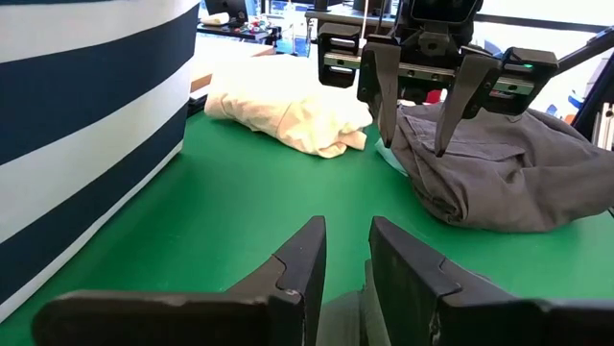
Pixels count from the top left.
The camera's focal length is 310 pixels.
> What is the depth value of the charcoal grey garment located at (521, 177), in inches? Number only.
15.8
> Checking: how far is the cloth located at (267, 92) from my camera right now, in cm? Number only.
54.0
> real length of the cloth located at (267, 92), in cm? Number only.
29.8
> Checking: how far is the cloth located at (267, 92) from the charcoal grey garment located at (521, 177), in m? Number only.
0.404
